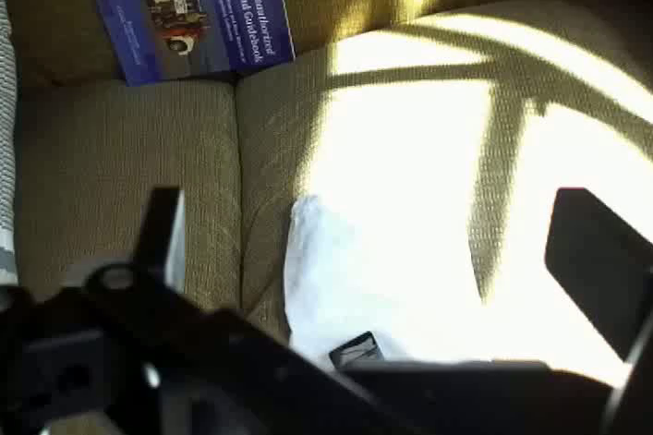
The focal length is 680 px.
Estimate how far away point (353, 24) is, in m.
0.835
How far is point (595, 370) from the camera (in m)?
0.606
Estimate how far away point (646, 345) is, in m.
0.091
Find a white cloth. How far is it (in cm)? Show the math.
Pixel: (379, 280)
Opposite edges: (284, 282), (473, 275)
Apparent size = sqrt((473 - 284)**2 + (282 - 275)**2) = 189 px
True size ~ 17.7 cm
Depth = focal length * true size / apparent size = 680 * 17.7 / 189 = 63.7 cm
